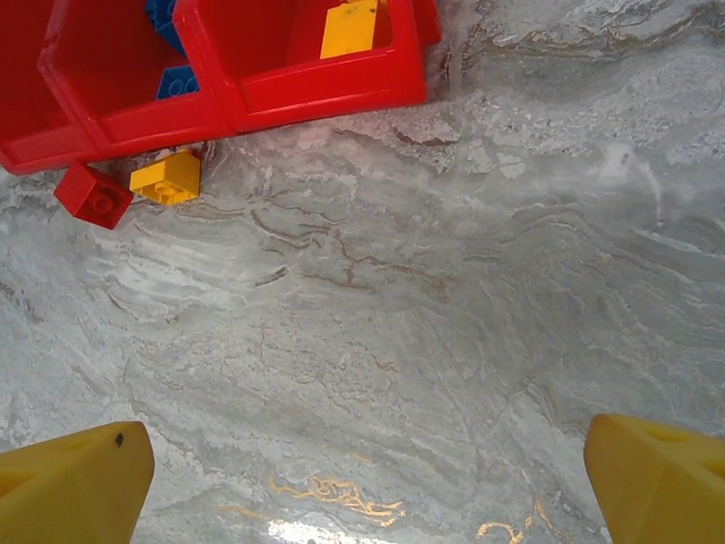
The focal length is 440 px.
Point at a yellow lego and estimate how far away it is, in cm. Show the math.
Location: (167, 181)
Opposite edges: (139, 193), (199, 170)
Size in pixels = sqrt((199 - 139)^2 + (193 - 170)^2) = 64 px
True size ≈ 4.3 cm
Distance = focal length * true size / size in pixels = 440 * 4.3 / 64 = 29.6 cm
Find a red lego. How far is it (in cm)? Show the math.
Location: (88, 193)
Opposite edges: (78, 218), (106, 175)
Size in pixels = sqrt((106 - 78)^2 + (218 - 175)^2) = 51 px
True size ≈ 3.7 cm
Distance = focal length * true size / size in pixels = 440 * 3.7 / 51 = 31.9 cm
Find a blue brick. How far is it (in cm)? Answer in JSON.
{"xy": [179, 82], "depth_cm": 30.8}
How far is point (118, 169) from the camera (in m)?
0.355
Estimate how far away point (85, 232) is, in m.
0.355
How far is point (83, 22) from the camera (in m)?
0.293
